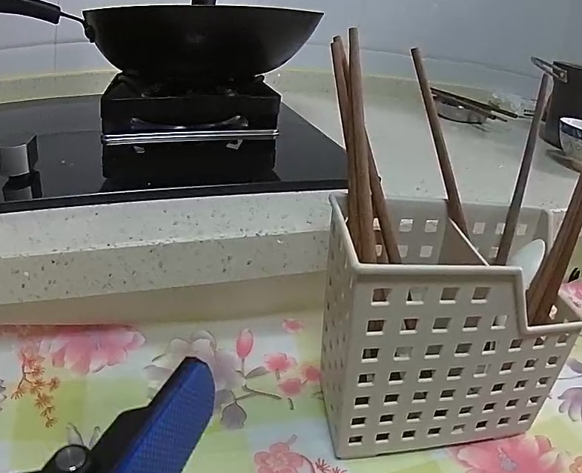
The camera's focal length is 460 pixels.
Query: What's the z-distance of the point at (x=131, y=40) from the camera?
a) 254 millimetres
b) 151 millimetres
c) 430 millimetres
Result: c
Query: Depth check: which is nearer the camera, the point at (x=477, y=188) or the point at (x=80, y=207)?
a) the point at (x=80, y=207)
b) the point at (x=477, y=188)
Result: a
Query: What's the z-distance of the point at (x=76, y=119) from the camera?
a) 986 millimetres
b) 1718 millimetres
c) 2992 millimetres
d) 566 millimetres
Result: d
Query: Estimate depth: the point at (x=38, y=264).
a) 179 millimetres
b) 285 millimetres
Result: b
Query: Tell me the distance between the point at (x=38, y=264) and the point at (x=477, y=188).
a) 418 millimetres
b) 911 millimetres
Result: a
